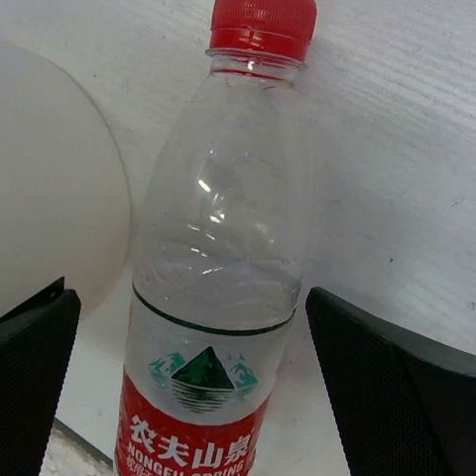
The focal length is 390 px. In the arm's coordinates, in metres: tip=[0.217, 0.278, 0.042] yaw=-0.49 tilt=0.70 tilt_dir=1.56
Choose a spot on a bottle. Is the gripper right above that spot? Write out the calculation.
Bottle: pixel (222, 240)
Going straight down, the gripper lands at: (192, 291)
Offset right in the picture ~ 0.017 m
Offset up in the picture ~ 0.026 m
Picture right, in the arm's axes = (cos(yaw), sin(yaw)) = (cos(-0.49), sin(-0.49)) = (0.882, -0.471)
Picture up, in the arm's axes = (-sin(yaw), cos(yaw)) = (0.471, 0.882)
Move = offset right * picture right + offset up * picture up = 0.017 * (0.882, -0.471) + 0.026 * (0.471, 0.882) = (0.027, 0.015) m
New position = tip + move = (0.217, 0.278) + (0.027, 0.015) = (0.244, 0.293) m
Length of the move = sqrt(0.027**2 + 0.015**2) = 0.031 m
Lined up (within 0.02 m)? 0.031 >= 0.02, so no
